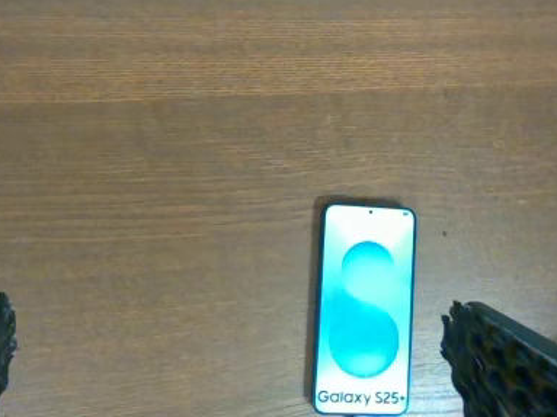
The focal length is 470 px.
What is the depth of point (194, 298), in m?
0.356
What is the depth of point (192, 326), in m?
0.354
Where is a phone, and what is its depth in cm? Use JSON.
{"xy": [361, 375], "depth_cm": 35.8}
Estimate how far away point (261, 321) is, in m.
0.361
